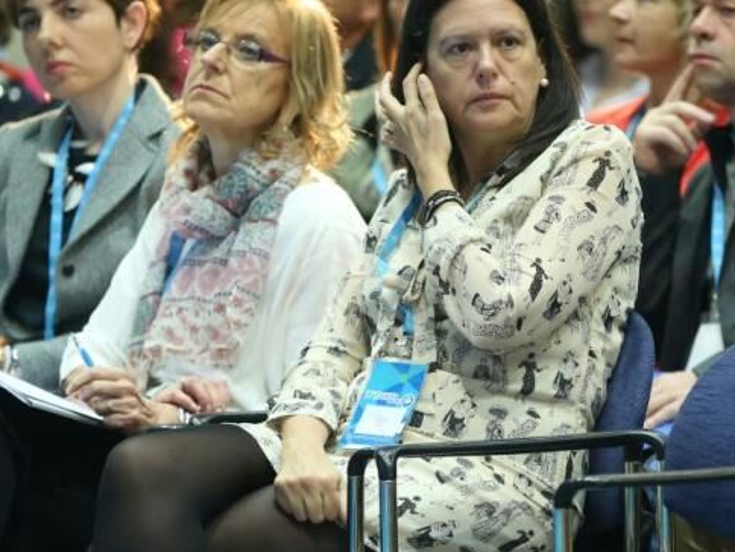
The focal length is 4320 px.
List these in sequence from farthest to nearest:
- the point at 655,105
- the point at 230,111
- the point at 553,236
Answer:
the point at 655,105 → the point at 230,111 → the point at 553,236

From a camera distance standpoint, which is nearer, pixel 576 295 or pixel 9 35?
pixel 576 295

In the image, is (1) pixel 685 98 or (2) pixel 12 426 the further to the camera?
(1) pixel 685 98

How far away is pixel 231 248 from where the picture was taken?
8036 millimetres

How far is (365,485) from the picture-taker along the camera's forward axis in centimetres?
693

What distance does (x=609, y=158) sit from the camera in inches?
275

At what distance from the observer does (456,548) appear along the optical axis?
6.80m

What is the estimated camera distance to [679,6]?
978 centimetres

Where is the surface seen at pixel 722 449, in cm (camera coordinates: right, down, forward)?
(55, 27, 674)

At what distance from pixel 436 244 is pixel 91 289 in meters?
2.07

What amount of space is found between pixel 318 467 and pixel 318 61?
144 cm

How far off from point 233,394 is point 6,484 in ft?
1.67

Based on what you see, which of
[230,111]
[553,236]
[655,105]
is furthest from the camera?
[655,105]

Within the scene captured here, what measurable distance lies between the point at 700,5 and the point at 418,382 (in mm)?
2171

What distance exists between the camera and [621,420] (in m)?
6.98

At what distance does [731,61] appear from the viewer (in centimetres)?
873

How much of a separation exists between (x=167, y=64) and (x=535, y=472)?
4129 mm

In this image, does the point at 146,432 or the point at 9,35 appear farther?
the point at 9,35

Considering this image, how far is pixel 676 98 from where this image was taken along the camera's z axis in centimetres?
931

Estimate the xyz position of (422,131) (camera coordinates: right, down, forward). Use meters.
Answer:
(0.09, -0.24, 7.20)

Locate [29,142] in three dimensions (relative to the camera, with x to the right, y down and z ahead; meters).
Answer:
(-0.72, -0.29, 9.25)

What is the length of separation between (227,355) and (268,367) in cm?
11

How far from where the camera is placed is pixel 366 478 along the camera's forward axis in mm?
7141
